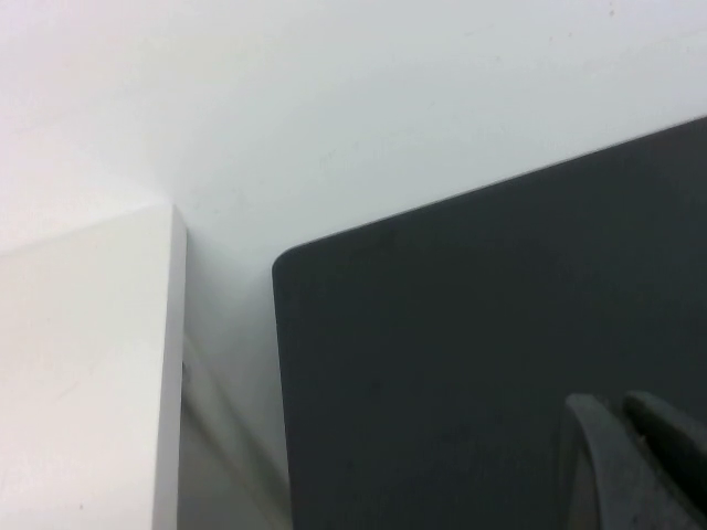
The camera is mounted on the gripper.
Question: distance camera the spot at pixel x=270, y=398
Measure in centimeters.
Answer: approximately 91.6 cm

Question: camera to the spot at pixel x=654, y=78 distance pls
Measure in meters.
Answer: approximately 0.692 m

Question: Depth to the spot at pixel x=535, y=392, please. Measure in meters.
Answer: approximately 0.529 m

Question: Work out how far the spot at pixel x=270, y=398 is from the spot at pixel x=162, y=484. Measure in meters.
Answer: approximately 0.462 m

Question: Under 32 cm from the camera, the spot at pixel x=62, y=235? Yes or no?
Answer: no

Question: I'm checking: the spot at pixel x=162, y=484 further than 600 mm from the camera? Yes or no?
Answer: no

